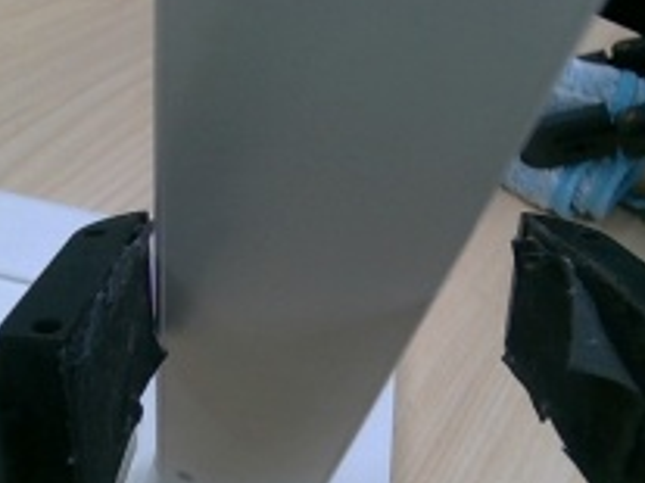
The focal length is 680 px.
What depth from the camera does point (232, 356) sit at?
0.10 meters

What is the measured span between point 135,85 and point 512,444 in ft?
0.76

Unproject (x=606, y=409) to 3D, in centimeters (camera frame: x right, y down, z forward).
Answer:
(3.2, 1.9, 8.0)

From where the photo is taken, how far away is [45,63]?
323mm

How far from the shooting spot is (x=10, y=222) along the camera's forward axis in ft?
0.78

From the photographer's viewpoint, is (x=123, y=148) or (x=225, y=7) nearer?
(x=225, y=7)

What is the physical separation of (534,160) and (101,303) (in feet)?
0.84

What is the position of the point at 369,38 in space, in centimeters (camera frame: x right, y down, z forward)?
(0.4, -1.8, 6.1)

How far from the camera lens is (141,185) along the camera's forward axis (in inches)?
11.05

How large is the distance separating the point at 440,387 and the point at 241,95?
0.635ft

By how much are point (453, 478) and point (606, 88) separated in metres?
0.18

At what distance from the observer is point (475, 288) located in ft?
0.91

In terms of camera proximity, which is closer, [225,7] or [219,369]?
[225,7]

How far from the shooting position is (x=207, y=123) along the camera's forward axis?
0.07m

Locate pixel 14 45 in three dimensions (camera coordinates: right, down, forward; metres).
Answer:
(-0.155, -0.099, 0.329)

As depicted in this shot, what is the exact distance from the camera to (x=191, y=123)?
0.247 ft

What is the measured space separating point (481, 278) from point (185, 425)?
18.3 centimetres

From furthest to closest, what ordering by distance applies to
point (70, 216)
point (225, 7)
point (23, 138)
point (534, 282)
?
point (23, 138) > point (70, 216) > point (534, 282) > point (225, 7)

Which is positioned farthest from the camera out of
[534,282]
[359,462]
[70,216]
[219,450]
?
[70,216]

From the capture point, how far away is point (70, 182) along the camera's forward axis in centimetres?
27.5

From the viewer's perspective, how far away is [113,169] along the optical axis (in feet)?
0.93

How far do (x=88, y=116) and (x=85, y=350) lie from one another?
0.26 m
